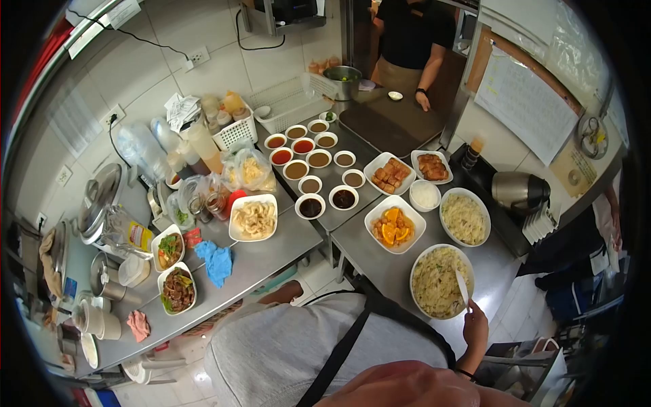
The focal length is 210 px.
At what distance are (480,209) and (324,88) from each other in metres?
0.809

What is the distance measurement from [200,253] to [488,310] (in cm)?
91.3

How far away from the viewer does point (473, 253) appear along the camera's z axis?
21.17 inches

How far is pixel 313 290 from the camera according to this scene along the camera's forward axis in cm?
120.0

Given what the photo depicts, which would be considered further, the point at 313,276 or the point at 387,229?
the point at 313,276

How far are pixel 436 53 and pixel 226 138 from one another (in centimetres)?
102.2

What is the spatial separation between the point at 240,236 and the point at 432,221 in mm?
605

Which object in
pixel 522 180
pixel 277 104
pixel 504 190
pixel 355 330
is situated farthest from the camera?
pixel 277 104

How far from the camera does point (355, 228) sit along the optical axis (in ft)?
2.003

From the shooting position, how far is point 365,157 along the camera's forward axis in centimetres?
69.3

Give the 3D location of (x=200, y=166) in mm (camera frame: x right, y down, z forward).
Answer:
(-434, -131, 674)

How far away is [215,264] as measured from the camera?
0.518 meters

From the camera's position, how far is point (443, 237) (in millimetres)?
613

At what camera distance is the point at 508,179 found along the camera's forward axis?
0.447 m

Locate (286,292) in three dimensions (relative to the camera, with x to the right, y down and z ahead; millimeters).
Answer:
(-91, 258, 546)

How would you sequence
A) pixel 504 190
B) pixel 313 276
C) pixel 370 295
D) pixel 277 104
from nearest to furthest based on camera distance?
pixel 370 295
pixel 504 190
pixel 277 104
pixel 313 276

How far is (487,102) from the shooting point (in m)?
0.425

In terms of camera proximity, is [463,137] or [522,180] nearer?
[522,180]

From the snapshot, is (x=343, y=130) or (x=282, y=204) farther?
(x=343, y=130)

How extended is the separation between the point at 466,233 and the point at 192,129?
914 mm

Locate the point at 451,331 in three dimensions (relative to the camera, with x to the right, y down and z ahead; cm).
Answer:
(35.5, 34.6, 38.9)

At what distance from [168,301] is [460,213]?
2.981ft

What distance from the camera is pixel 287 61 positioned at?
2.689ft
